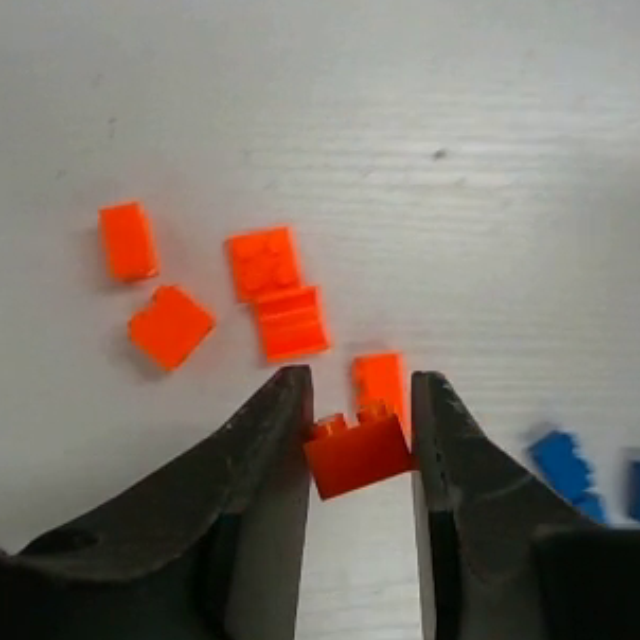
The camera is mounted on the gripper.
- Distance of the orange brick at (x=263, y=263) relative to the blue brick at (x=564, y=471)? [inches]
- 3.6 inches
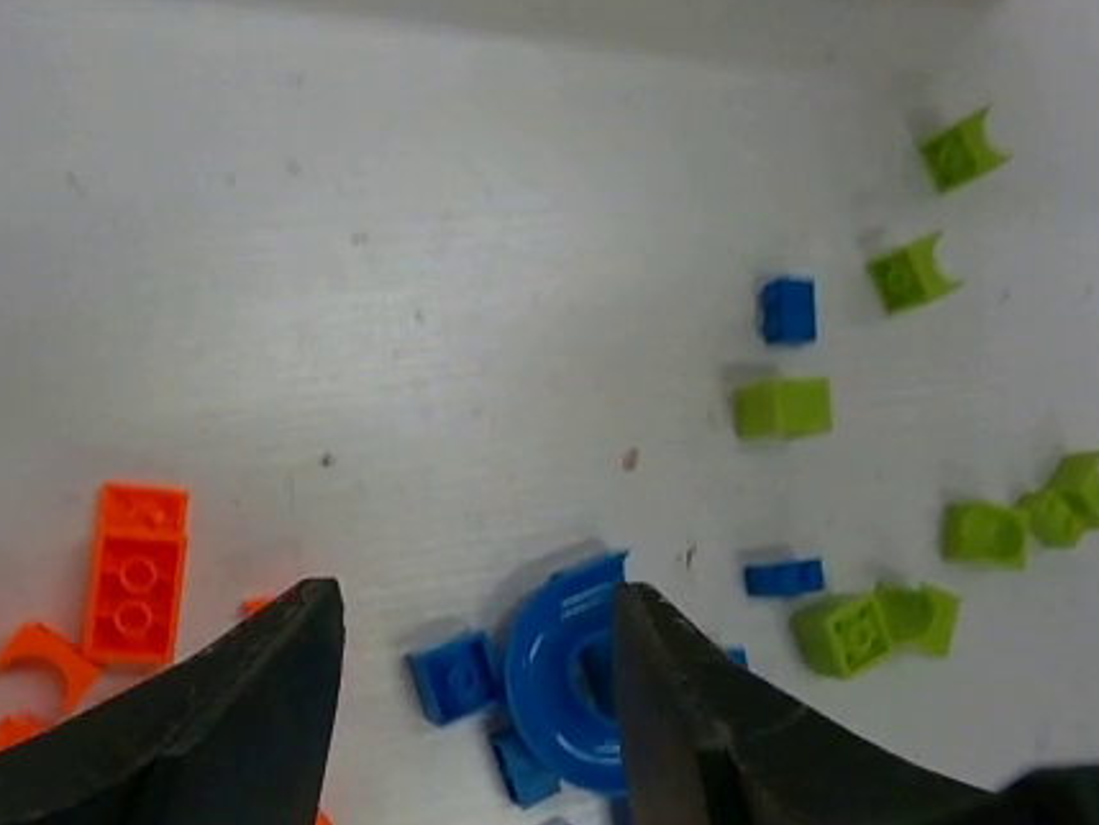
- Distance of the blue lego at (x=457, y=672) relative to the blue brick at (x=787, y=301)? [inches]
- 4.8 inches
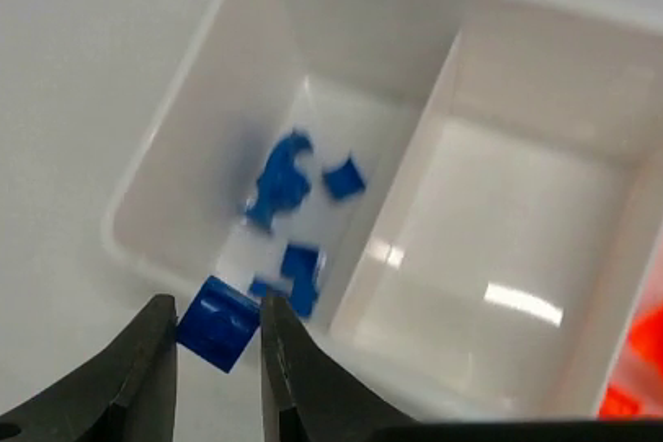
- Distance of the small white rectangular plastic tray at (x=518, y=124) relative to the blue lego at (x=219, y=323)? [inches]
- 7.9 inches
